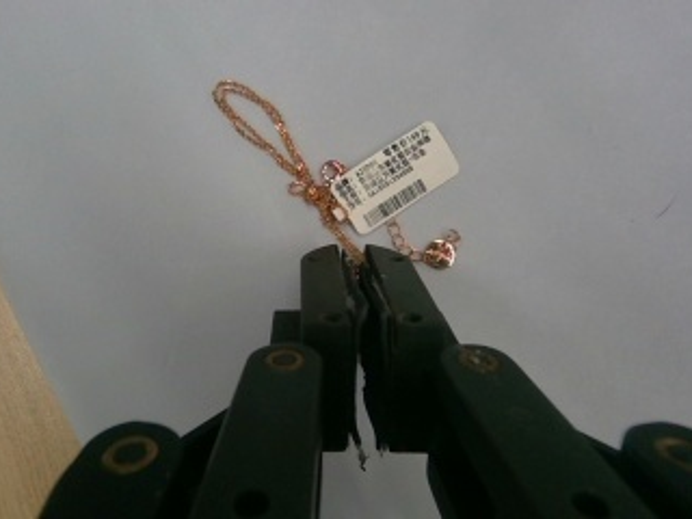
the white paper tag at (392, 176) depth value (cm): 11.7
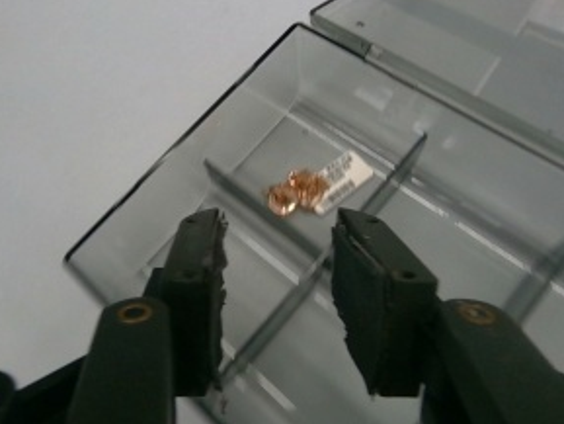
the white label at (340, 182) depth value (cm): 18.1
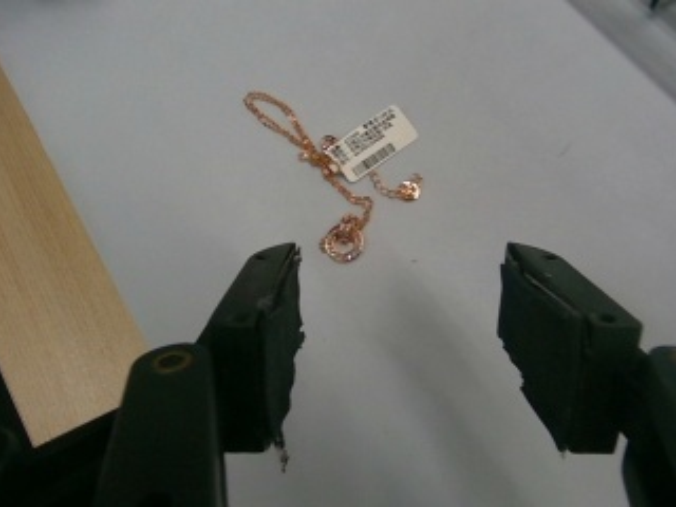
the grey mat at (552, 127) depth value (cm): 15.8
